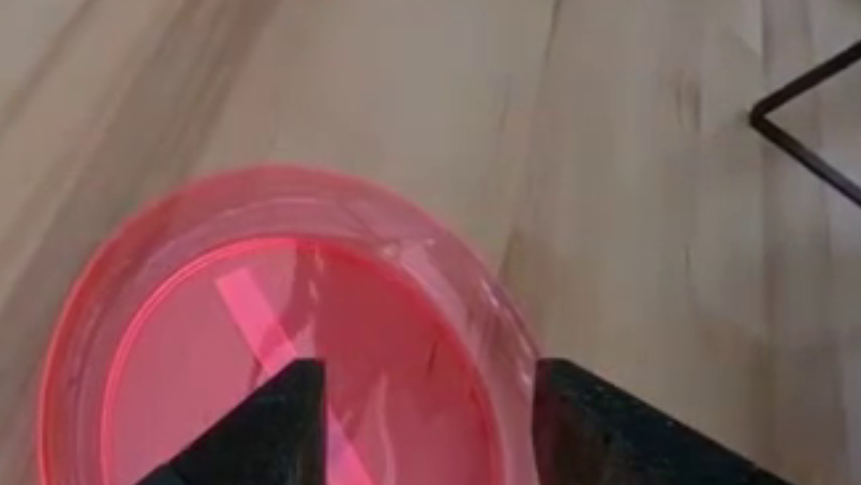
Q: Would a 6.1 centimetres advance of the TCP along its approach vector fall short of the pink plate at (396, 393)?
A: Yes.
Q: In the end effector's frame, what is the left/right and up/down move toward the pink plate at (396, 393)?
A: Left: 0.2 centimetres, down: 6.8 centimetres.
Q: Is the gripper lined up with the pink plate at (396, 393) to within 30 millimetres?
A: No.
